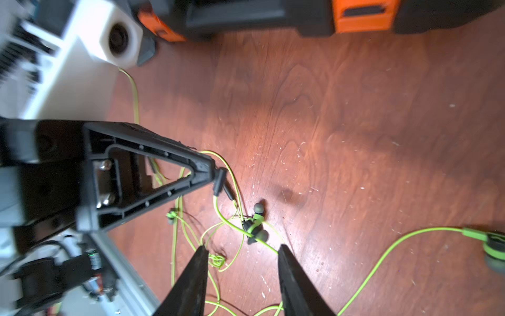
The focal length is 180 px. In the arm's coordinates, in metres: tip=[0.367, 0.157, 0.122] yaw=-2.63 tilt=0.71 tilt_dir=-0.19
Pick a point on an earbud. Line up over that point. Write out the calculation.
Earbud: pixel (251, 224)
Going straight down, the gripper lands at: (301, 205)
Gap right in the picture ≈ -0.053 m
Gap up in the picture ≈ -0.027 m
Picture right, in the arm's axes = (cos(yaw), sin(yaw)) = (cos(-2.63), sin(-2.63)) = (-0.872, -0.490)
Picture up, in the arm's axes = (-sin(yaw), cos(yaw)) = (0.490, -0.872)
Move = gap right × picture right + gap up × picture up = -0.053 × (-0.872, -0.490) + (-0.027) × (0.490, -0.872) = (0.033, 0.050) m
New position = tip + move = (0.367, 0.157) + (0.033, 0.050) = (0.400, 0.207) m
Distance to move = √(0.033² + 0.050²) = 0.060 m
Lined up before the move (within 0.02 m)? 0.060 ≥ 0.02, so no
